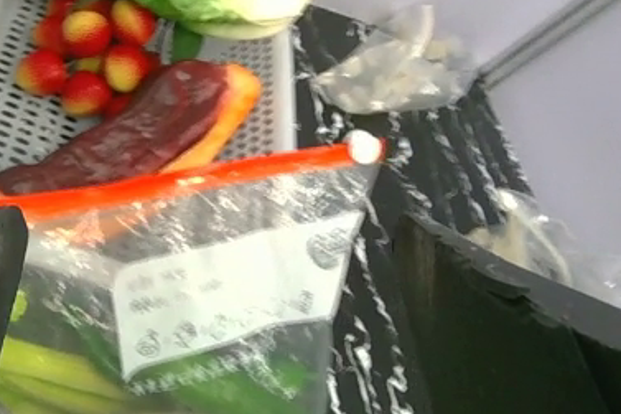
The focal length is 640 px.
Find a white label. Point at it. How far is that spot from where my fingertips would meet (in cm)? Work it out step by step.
Where the fingertips would meet: at (208, 226), depth ≈ 14.9 cm
White label: at (198, 301), depth ≈ 31.9 cm
Forward = object depth − fingertip depth = 31.9 − 14.9 = 17.0 cm
Right of the fingertips ≈ -0.7 cm
Down from the fingertips ≈ 5.9 cm
Straight-line distance = √(forward² + right² + down²) = √(17.0² + (-0.7)² + 5.9²) = 18.0 cm
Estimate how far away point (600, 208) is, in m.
0.881
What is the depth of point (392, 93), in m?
0.728
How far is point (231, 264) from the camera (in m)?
0.324
